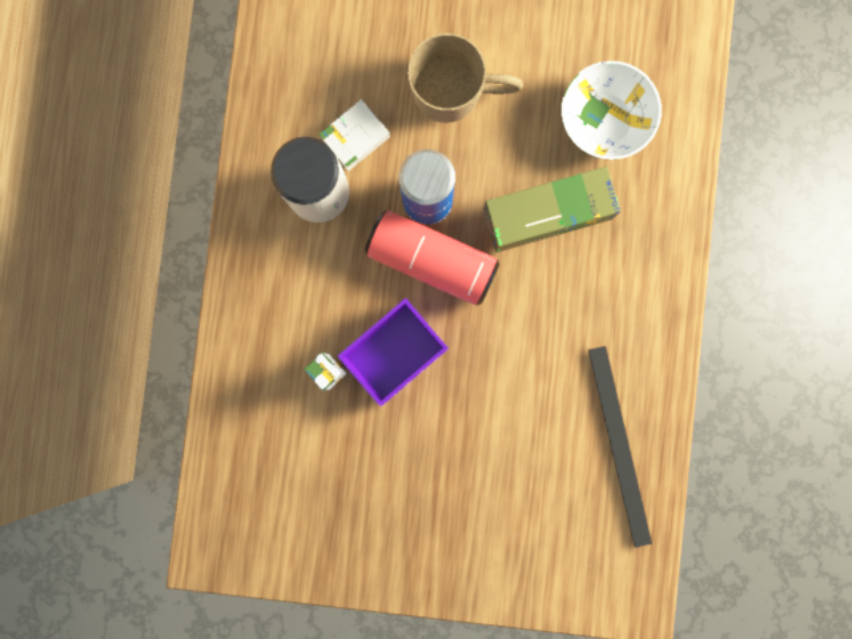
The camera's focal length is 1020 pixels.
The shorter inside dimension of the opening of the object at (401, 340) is 6.0 cm.
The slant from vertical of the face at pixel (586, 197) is 90 deg.
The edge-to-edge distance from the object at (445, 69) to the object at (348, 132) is 4.2 cm.
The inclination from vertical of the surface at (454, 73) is 90 deg.
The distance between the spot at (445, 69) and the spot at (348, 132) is 12.6 cm.
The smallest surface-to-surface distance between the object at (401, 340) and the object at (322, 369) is 0.8 cm.
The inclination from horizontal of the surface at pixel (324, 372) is 1 deg.
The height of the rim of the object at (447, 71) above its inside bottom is 6.2 cm.
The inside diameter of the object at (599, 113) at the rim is 9.9 cm.
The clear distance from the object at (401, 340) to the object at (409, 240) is 2.5 cm.
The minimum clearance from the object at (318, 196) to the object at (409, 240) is 4.1 cm.
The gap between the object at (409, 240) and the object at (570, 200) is 0.9 cm.
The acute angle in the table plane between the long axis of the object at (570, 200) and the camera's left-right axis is 16 deg.
